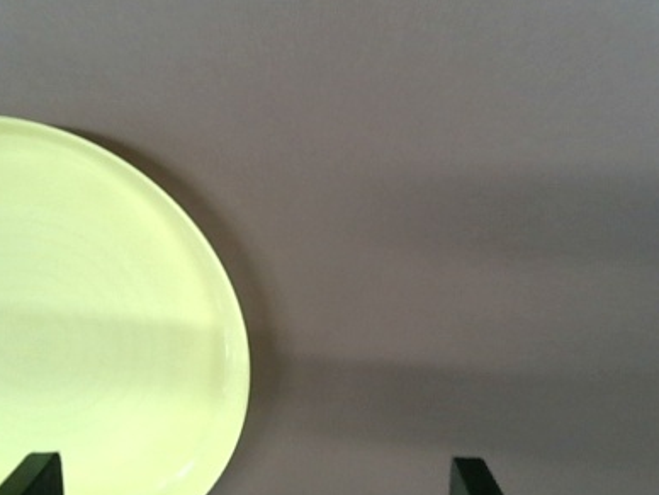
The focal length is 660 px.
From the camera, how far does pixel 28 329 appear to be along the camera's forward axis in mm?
258

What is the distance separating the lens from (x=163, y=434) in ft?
0.88

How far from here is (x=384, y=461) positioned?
0.28m

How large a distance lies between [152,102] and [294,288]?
0.286 ft

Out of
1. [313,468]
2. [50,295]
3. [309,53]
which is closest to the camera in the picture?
[309,53]

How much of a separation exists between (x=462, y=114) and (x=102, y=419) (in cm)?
18.7

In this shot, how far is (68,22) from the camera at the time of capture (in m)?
0.23

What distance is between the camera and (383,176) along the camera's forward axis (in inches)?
9.49

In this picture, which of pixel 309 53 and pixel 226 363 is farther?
pixel 226 363

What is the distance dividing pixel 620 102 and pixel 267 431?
0.605 feet

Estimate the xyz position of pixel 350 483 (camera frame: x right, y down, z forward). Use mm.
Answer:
(9, 100, 279)

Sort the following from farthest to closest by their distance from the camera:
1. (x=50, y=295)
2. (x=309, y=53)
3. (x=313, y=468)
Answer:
(x=313, y=468), (x=50, y=295), (x=309, y=53)

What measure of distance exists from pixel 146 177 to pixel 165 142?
0.051ft

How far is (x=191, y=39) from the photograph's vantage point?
0.749 ft

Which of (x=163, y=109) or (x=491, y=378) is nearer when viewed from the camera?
(x=163, y=109)

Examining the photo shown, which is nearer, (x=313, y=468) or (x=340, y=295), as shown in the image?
(x=340, y=295)

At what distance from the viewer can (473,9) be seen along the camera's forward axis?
0.735 feet

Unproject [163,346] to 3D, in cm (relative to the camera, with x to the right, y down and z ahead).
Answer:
(-6.5, 3.9, 25.7)

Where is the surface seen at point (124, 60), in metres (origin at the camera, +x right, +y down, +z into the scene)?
(-0.073, -0.067, 0.231)

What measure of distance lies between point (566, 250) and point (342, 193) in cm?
8.6

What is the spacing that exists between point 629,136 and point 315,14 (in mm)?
119

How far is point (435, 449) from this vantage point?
0.27m

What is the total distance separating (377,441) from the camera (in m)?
0.27
